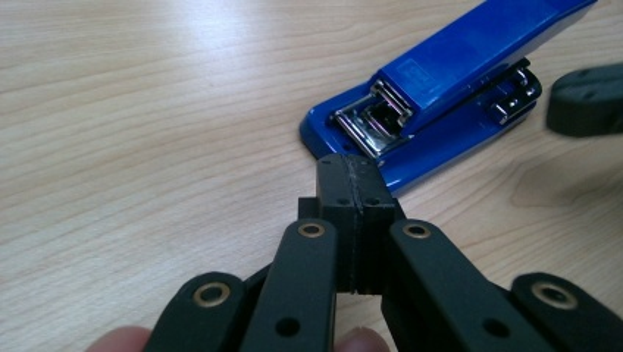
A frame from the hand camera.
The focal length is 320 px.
Distance of the surface at (8, 147) from the lens?
=> Around 0.109 m.
Which is nearer to the camera, would you say: the surface at (247, 104) or the surface at (372, 59)?
=> The surface at (247, 104).
distance camera the surface at (382, 87)
=> It's 0.118 m away.
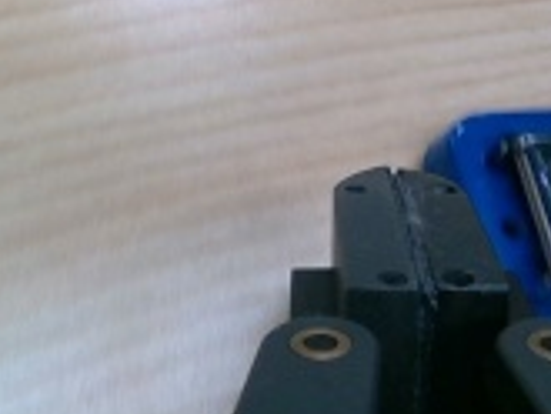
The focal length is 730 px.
Distance of the surface at (178, 161) from the lens?
=> Around 0.122 m.
Which is nearer to the camera, would you say: the surface at (442, 332) or the surface at (545, 268)?
=> The surface at (442, 332).
distance camera the surface at (98, 185)
=> It's 0.118 m away.
